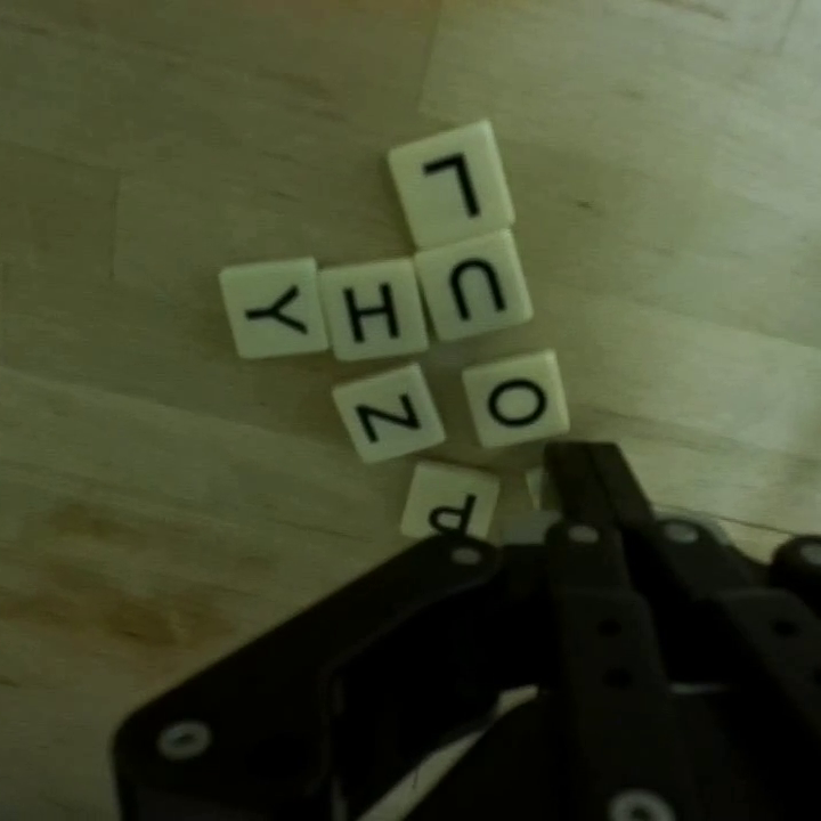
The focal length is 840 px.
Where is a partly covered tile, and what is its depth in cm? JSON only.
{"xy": [452, 497], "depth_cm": 17.9}
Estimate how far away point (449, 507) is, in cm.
17.9
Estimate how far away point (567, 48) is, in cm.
14.0
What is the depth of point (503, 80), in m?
0.14
